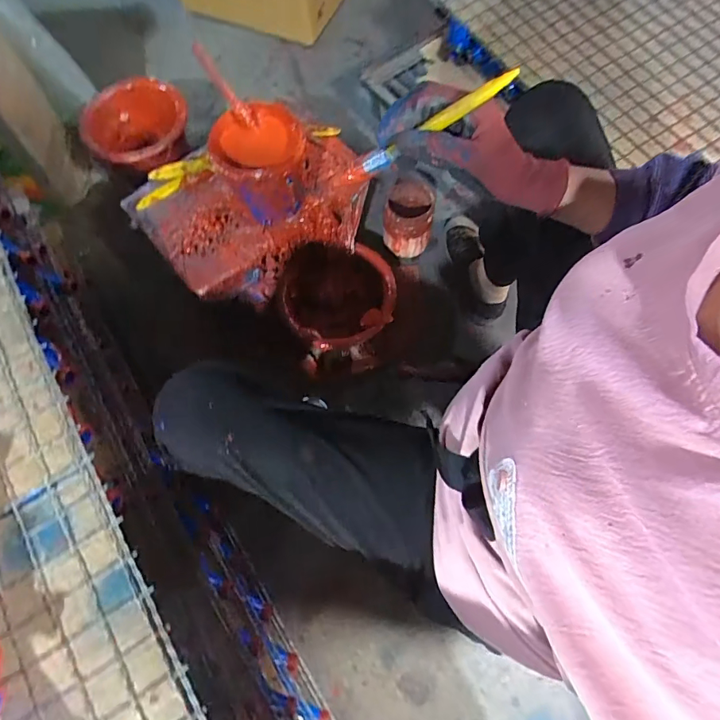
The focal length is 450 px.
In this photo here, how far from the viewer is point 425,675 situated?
2.435ft

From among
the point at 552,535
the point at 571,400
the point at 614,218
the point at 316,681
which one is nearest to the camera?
the point at 552,535

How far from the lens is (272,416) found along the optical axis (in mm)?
425

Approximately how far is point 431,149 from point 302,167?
43.0 centimetres

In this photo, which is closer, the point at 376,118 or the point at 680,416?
the point at 680,416

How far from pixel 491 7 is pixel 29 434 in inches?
27.05

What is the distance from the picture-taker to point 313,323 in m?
0.910

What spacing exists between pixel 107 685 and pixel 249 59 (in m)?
1.232

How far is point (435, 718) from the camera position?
0.723m

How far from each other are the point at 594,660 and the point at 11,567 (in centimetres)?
49.5

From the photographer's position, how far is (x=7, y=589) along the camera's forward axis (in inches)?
16.71

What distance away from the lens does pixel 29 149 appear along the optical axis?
866 millimetres

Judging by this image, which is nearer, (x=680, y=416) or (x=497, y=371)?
(x=680, y=416)

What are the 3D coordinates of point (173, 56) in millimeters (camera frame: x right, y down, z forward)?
(-486, -791, 1184)

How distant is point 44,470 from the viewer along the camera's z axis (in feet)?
1.506

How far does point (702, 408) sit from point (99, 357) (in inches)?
30.88

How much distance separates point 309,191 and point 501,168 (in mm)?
458

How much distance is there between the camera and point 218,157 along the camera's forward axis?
2.320 feet

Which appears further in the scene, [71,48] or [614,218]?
[71,48]

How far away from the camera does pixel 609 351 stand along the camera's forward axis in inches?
9.35

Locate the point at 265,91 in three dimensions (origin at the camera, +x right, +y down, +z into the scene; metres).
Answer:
(-0.243, -0.691, 1.169)

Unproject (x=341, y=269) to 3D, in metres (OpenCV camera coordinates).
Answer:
(-0.036, -0.174, 0.869)

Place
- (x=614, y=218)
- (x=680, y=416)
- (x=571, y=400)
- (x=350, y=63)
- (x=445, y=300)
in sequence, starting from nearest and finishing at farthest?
(x=680, y=416) < (x=571, y=400) < (x=614, y=218) < (x=445, y=300) < (x=350, y=63)
